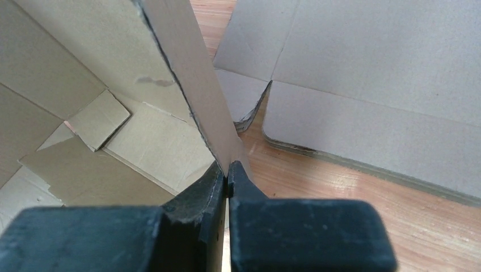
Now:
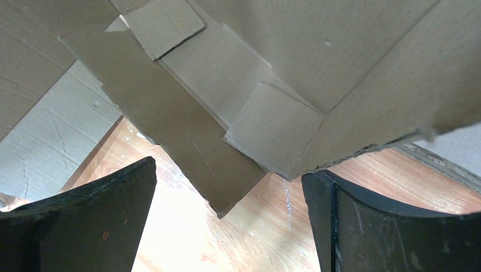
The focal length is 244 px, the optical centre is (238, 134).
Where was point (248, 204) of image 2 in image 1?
hidden
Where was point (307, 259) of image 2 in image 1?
hidden
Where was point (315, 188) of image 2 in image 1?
on the gripper
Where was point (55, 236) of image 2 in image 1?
on the gripper
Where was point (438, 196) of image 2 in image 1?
[336, 176]
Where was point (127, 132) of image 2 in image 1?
hidden
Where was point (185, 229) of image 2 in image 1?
hidden
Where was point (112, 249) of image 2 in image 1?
on the gripper
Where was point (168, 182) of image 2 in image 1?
hidden
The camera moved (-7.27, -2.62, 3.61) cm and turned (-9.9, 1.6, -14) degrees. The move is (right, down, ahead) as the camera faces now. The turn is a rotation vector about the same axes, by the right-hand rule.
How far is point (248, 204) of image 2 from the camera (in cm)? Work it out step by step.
Match in image 1: hidden, so can't triangulate
Depth by eye: about 19.3 cm
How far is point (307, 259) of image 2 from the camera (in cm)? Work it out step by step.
Match in image 1: hidden, so can't triangulate
Depth by eye: about 18.0 cm
